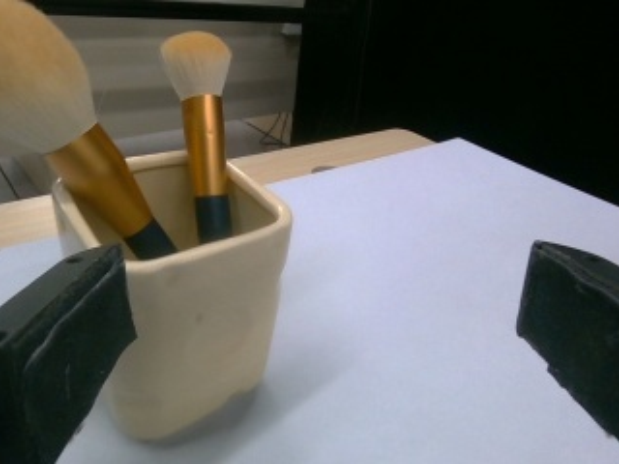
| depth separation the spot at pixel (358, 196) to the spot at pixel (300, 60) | 0.91 metres |
